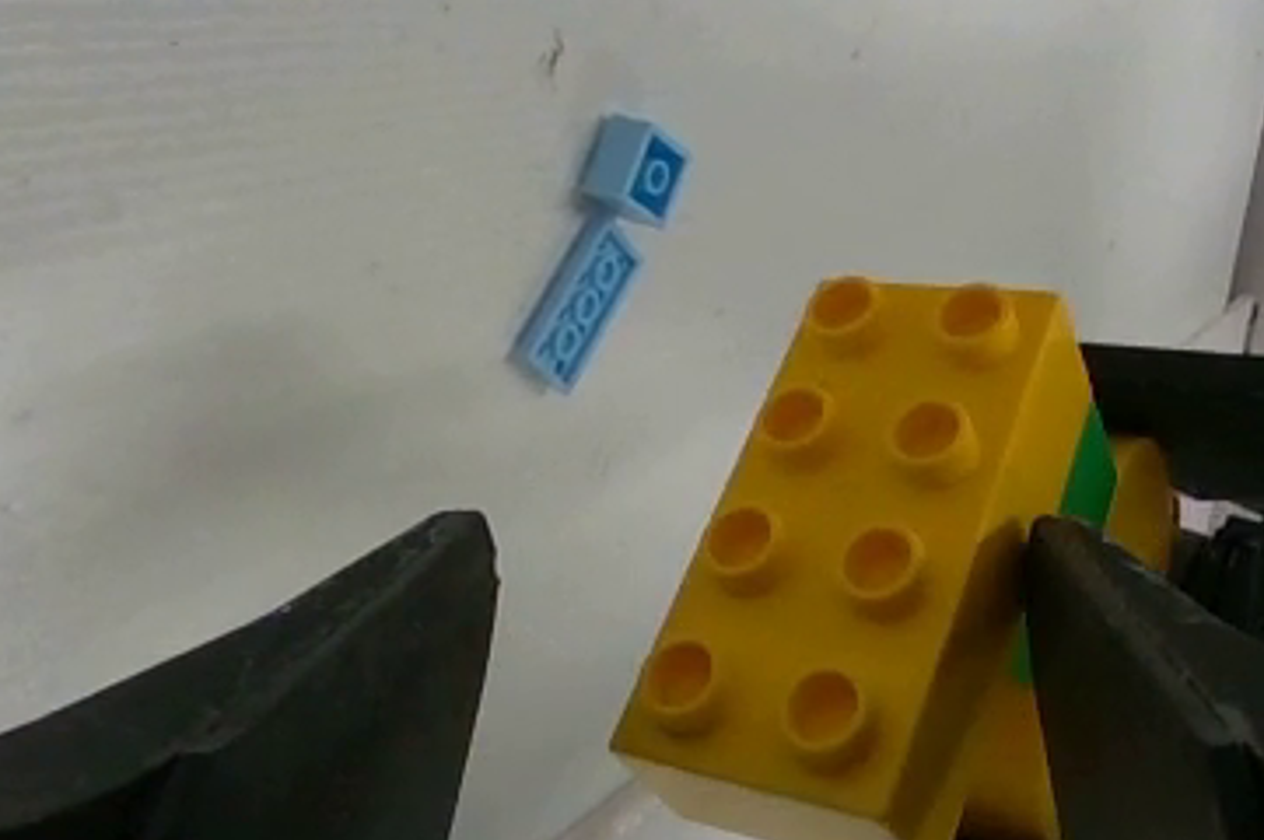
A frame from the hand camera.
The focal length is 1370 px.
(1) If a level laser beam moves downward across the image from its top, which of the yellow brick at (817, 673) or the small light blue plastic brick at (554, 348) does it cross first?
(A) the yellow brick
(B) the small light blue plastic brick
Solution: (B)
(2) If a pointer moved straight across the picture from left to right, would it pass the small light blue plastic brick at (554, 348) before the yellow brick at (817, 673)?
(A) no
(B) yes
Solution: (B)
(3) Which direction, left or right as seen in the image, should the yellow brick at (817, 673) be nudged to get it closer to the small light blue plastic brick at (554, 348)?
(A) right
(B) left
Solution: (B)
